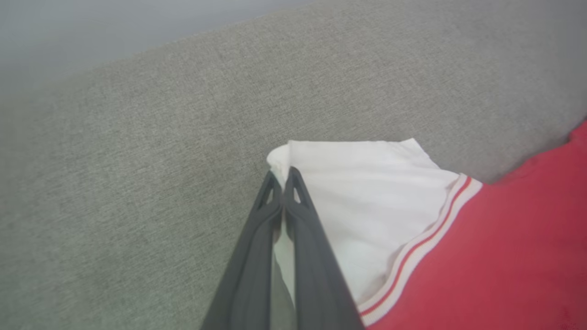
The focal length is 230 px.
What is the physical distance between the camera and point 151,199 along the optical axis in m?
0.143

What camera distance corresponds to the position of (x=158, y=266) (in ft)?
0.432

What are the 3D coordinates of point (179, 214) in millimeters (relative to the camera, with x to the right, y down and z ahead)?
(-73, 36, 142)

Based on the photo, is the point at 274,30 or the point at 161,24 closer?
the point at 274,30

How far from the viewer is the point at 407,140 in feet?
0.593

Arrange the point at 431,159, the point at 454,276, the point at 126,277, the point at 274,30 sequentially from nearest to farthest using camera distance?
the point at 126,277 < the point at 454,276 < the point at 431,159 < the point at 274,30

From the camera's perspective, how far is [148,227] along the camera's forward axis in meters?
0.137

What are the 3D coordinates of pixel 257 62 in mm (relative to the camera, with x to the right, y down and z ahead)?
(-30, -80, 188)

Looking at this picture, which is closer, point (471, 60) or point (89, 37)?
point (471, 60)

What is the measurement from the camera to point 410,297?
0.475ft

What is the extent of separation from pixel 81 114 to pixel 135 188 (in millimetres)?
74

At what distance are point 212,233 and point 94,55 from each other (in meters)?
0.305

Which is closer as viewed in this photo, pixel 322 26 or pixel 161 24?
pixel 322 26

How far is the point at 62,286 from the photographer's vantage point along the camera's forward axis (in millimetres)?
121

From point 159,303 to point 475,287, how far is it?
0.214 meters

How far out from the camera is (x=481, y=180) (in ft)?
0.603

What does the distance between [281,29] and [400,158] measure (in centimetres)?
15.5

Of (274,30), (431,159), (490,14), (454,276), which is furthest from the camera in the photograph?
(490,14)

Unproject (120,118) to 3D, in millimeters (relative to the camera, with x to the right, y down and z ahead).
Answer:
(-125, -29, 159)

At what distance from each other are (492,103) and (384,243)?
0.182 metres

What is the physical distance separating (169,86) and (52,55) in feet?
0.734

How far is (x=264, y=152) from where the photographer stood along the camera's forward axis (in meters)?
0.162

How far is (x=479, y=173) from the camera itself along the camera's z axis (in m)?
0.185
